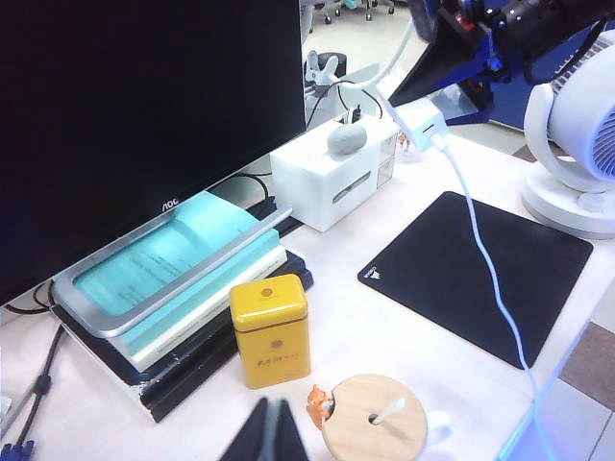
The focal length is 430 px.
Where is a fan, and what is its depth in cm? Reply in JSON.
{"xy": [569, 191], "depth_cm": 78.1}
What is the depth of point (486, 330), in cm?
60.8
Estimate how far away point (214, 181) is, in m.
0.588
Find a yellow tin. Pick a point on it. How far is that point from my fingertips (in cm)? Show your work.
Where the fingertips would meet: at (272, 406), depth ≈ 9.5 cm
Yellow tin: at (270, 306), depth ≈ 47.9 cm
Forward = object depth − fingertip depth = 47.9 − 9.5 = 38.4 cm
Right of the fingertips ≈ -4.0 cm
Down from the fingertips ≈ 4.5 cm
Straight-line distance = √(forward² + right² + down²) = √(38.4² + (-4.0)² + 4.5²) = 38.9 cm
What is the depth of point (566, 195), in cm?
77.5
